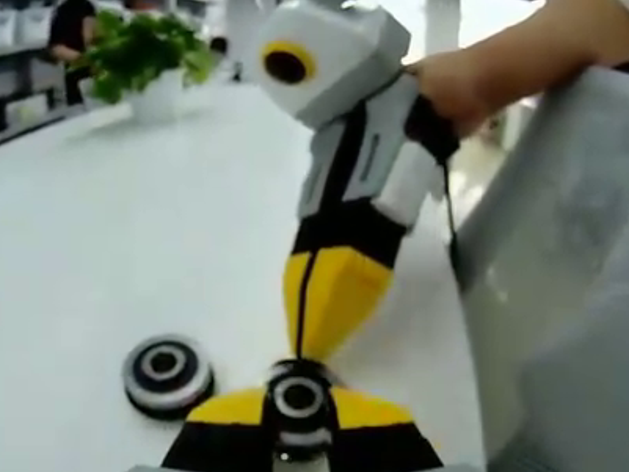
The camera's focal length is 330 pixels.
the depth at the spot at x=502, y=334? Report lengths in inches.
Estimated at 7 inches.
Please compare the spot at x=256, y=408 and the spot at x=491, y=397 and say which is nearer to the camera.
Closer: the spot at x=256, y=408
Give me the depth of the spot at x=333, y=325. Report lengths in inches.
5 inches.
